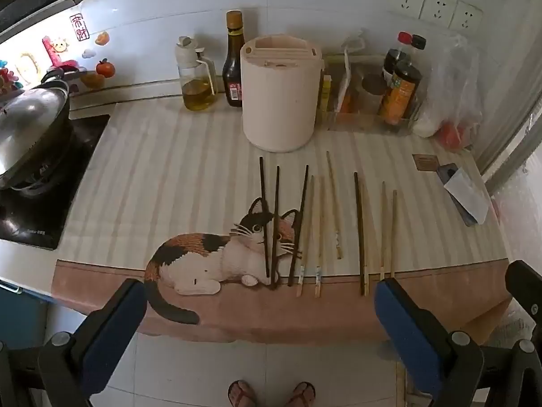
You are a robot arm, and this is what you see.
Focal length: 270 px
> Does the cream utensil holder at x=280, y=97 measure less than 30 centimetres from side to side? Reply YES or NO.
YES
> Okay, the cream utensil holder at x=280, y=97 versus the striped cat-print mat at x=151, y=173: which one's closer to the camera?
the cream utensil holder
